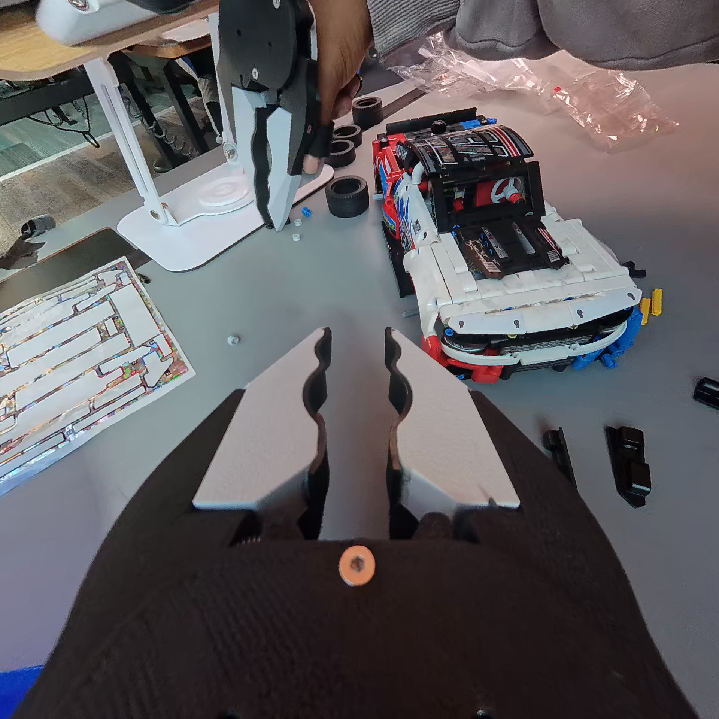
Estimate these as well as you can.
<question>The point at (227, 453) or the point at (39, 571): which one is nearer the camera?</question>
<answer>the point at (227, 453)</answer>
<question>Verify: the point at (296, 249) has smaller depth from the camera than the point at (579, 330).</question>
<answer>no</answer>
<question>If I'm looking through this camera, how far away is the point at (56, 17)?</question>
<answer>around 6.4 in</answer>
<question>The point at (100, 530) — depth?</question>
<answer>around 6.5 in</answer>
